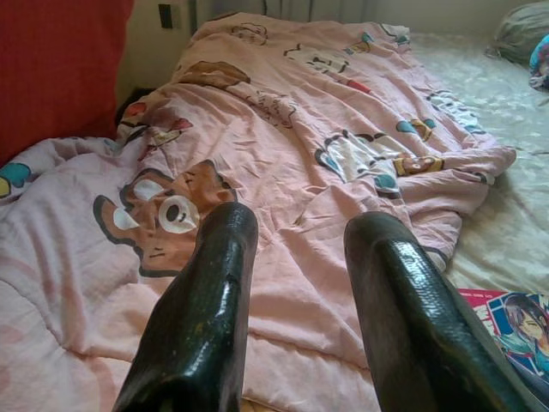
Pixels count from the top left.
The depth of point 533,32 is forty-two inches.
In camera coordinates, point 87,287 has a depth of thirteen inches.
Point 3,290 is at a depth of ten inches.
